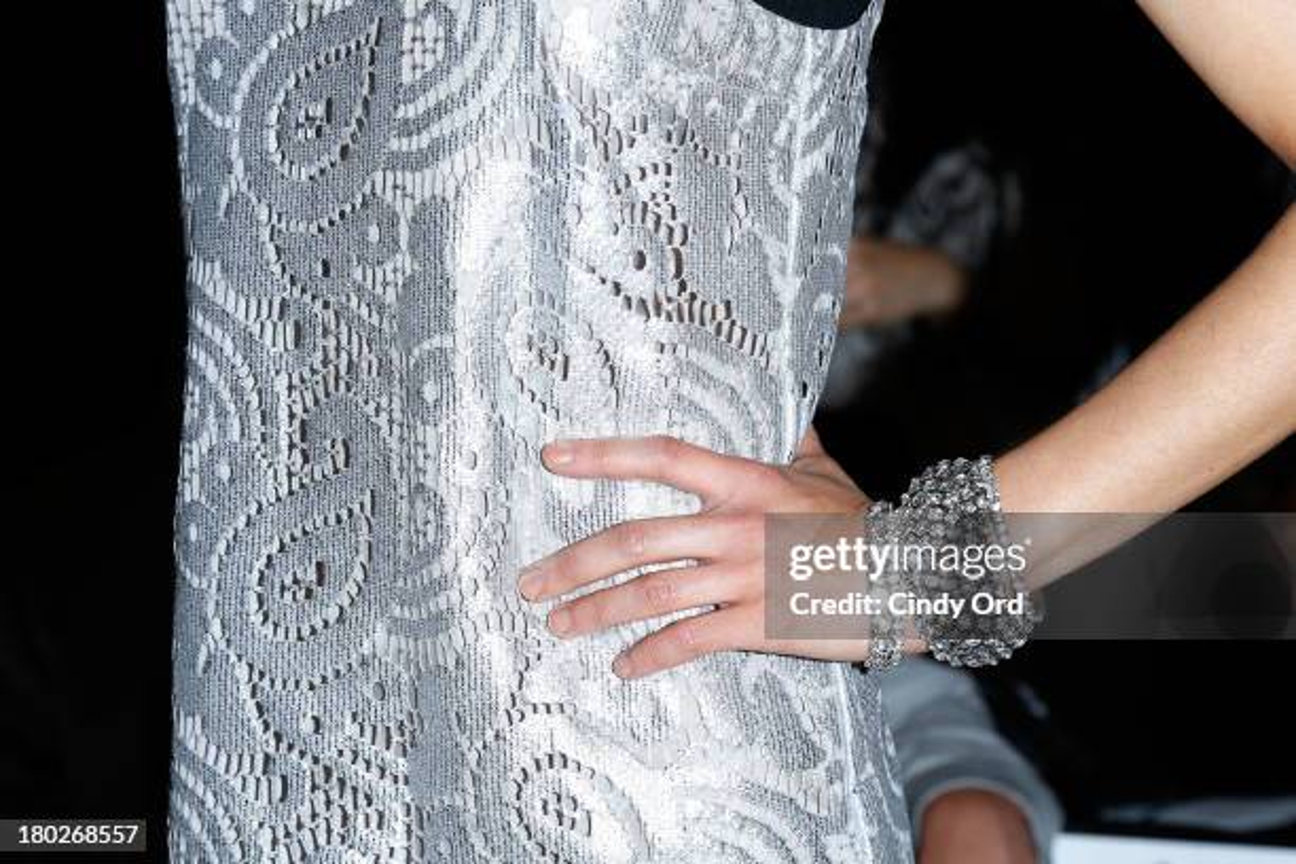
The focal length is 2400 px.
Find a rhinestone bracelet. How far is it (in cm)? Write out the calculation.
Position in the image: (943, 528)
Endpoints: (932, 466), (979, 666)
Span in pixels = sqrt((979 - 932)^2 + (666 - 466)^2) = 205 px
Real span ≈ 8.0 cm
Depth = focal length * real span / span in pixels = 2400 * 8.0 / 205 = 93.7 cm
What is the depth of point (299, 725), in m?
0.83
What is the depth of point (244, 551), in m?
0.84
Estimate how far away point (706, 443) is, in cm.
84.4
